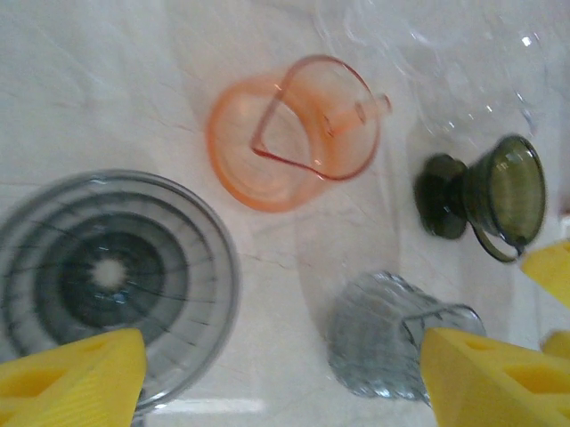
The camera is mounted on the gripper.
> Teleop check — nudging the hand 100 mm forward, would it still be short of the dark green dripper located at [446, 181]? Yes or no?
yes
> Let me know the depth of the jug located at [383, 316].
The jug located at [383, 316] is at a depth of 257 mm.
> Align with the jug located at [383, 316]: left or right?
Relative to my fingers, the jug located at [383, 316] is on my right.
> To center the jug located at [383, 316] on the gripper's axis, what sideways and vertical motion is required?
The sideways and vertical offset from the gripper's axis to the jug located at [383, 316] is 76 mm right and 108 mm down.
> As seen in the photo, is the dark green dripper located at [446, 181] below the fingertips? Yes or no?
No.
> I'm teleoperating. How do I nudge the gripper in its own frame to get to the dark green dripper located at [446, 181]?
The fingertips will meet the dark green dripper located at [446, 181] after a gripper-frame move of 177 mm right, 58 mm down and 278 mm forward.
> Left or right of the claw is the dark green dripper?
The dark green dripper is positioned to the gripper's right.
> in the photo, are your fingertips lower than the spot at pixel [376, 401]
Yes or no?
No.
